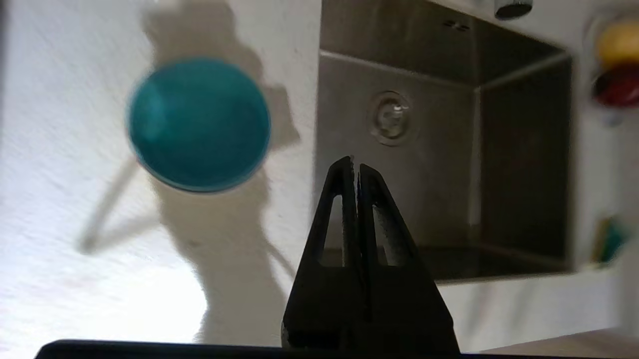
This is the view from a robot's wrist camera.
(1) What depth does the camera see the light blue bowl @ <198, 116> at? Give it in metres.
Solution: About 0.297 m.
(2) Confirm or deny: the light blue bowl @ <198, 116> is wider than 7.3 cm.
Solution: Yes.
